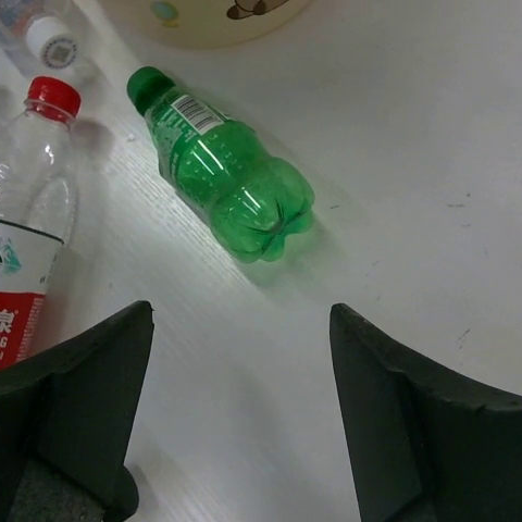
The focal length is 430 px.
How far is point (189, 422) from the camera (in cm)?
27.0
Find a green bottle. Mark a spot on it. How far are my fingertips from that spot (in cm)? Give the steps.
Where the fingertips would meet: pixel (238, 312), depth ≈ 14.9 cm
Green bottle: pixel (224, 179), depth ≈ 23.4 cm
Forward = object depth − fingertip depth = 23.4 − 14.9 = 8.5 cm
Right of the fingertips ≈ -1.1 cm
Down from the fingertips ≈ -6.2 cm
Total distance = √(forward² + right² + down²) = √(8.5² + (-1.1)² + (-6.2)²) = 10.6 cm
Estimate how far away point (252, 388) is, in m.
0.270
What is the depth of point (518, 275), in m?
0.269
